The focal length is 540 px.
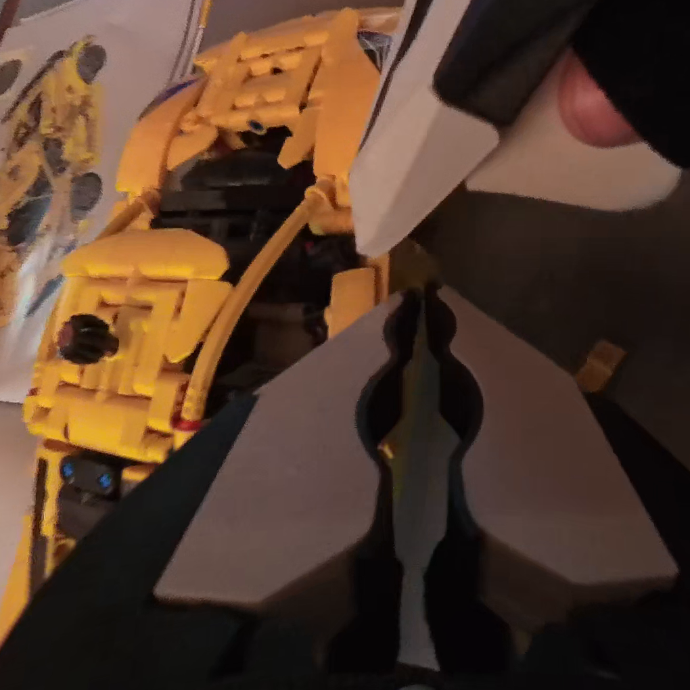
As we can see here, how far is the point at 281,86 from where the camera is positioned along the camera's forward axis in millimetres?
190

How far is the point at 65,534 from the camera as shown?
0.537 feet

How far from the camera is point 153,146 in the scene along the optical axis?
21.3 centimetres

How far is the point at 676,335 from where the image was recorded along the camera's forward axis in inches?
5.49

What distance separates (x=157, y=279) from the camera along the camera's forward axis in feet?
0.52

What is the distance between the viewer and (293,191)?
0.561ft

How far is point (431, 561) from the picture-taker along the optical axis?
16.3 centimetres

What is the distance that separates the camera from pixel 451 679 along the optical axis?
2.04 inches

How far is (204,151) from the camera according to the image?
0.20 metres
